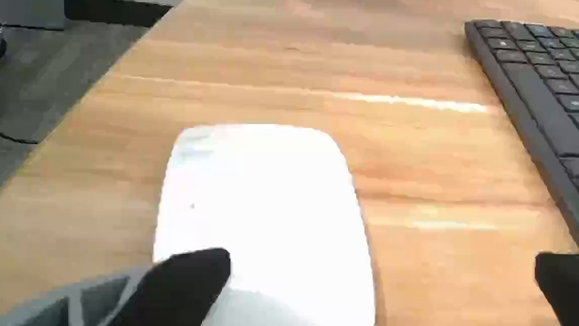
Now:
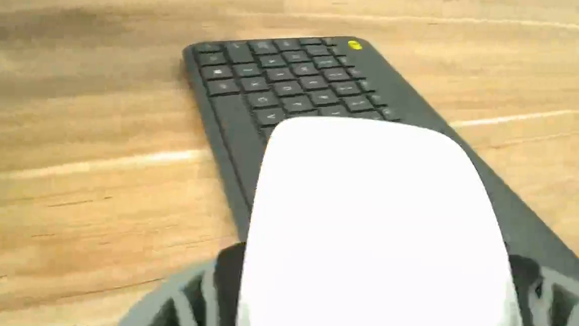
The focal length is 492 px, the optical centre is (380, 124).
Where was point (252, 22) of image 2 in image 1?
[515, 15]
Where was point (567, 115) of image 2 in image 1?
out of view
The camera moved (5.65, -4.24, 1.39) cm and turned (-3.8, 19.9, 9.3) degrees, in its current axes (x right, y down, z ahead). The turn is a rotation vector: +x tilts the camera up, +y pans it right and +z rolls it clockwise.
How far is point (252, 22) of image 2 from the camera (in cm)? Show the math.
Match in image 1: (515, 15)
Lens distortion: small
Without the rotation = (515, 15) rotated by (3.8, -19.9, -9.3) degrees = (321, -23)
Parallax in x = 321 − 252 = 69 px
Pixels from centre = 321 − 380 = -59 px
Depth = (focal length × move right − pixels from centre × move ahead) / parallax = (492 × 5.65 − (-59) × 1.39) / 69 = (2779.8 − (-82.01)) / 69 = 2861.81 / 69 = 41.5 cm
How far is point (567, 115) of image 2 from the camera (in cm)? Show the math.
Match in image 1: out of view, so can't triangulate
Depth ≈ 40.9 cm
